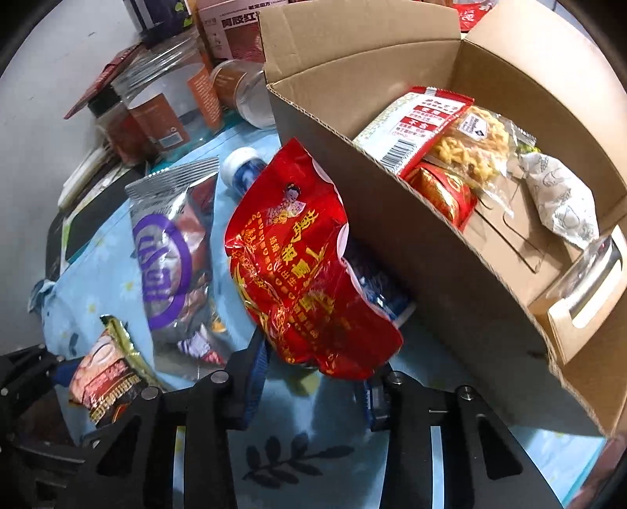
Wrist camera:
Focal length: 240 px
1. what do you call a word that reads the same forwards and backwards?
it's called a palindrome.
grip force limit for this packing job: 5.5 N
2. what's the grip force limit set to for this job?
the grip force limit is 5.5 N.
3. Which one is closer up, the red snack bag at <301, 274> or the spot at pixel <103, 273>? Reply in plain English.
Pretty sure it's the red snack bag at <301, 274>.
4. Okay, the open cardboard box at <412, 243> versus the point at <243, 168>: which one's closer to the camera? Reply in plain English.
That would be the open cardboard box.
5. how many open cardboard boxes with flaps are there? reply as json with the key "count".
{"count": 1}
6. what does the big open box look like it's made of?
it looks like it's made of brown cardboard.
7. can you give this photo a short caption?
gripper by a red snack bag
